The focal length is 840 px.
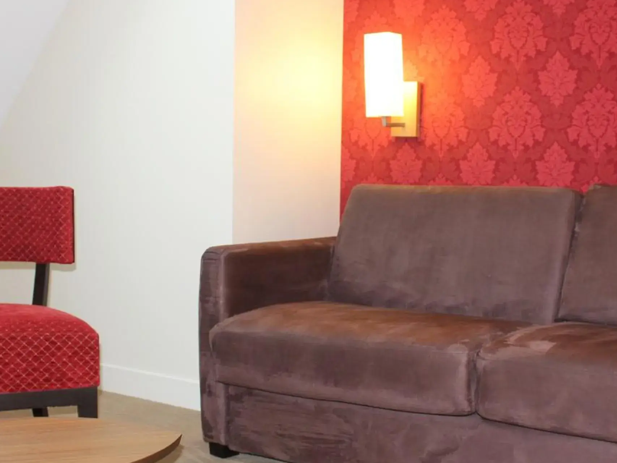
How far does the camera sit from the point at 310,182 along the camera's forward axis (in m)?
3.43

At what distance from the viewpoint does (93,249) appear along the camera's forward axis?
3564 mm

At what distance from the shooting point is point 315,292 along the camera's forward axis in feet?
9.69

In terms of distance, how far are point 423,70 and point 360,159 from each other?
1.49 feet

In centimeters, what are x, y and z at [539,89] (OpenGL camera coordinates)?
(84, 51, -304)

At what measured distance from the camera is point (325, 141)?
138 inches

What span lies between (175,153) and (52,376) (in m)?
1.26

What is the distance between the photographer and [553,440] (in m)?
1.96

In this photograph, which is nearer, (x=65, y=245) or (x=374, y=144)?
(x=65, y=245)

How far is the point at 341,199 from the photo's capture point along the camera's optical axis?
3602 millimetres

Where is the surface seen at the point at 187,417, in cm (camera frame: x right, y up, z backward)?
(-44, -68, -307)

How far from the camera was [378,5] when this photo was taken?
3.47 m

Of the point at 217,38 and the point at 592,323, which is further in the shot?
the point at 217,38

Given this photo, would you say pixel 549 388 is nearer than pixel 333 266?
Yes

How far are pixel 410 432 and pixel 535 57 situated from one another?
5.08 feet

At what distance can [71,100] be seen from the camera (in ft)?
11.9

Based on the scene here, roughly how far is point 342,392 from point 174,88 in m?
1.52

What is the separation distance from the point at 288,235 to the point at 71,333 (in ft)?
4.20

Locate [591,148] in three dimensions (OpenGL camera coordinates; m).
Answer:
(1.00, 0.29, -2.94)

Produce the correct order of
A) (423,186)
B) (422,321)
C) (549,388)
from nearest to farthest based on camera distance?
(549,388) → (422,321) → (423,186)

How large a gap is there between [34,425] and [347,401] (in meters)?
0.83

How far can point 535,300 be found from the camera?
2540 millimetres

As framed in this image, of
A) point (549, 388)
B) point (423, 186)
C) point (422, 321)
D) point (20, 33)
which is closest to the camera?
point (549, 388)
